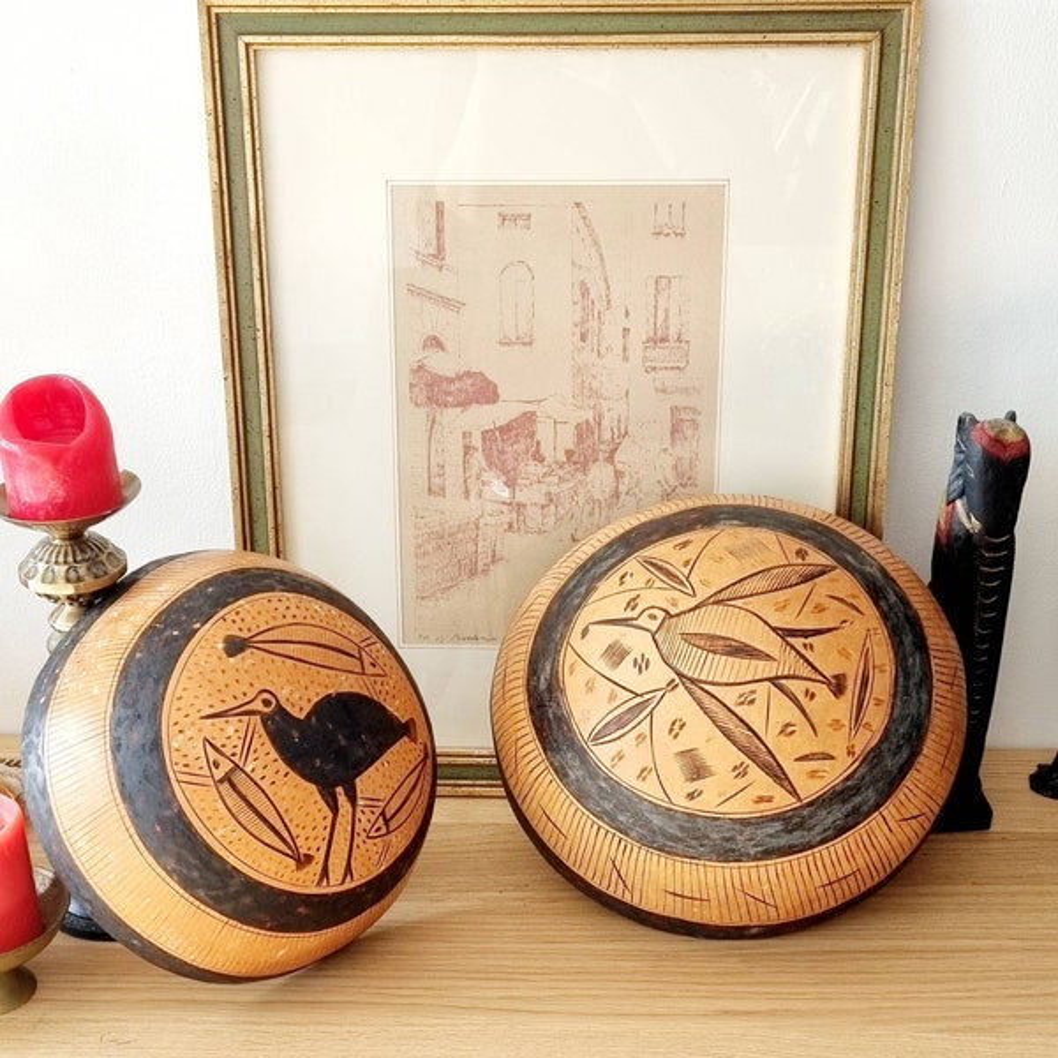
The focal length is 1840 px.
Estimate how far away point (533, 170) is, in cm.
96.0
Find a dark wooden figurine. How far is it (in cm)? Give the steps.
Location: (979, 584)
Opposite edges: (965, 827), (986, 422)
Size in the image = √((986 − 965)² + (827 − 422)²) = 406 px
Actual size ≈ 20.8 cm
Distance = focal length × actual size / size in the image = 1840 × 20.8 / 406 = 94.3 cm
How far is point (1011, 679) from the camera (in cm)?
108.1
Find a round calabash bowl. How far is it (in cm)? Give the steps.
Location: (729, 715)
Opposite edges: (496, 732), (961, 700)
Size in the image = √((961 − 496)² + (732 − 700)²) = 466 px
Actual size ≈ 22.2 cm
Distance = focal length × actual size / size in the image = 1840 × 22.2 / 466 = 87.7 cm
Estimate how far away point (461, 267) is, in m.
0.975
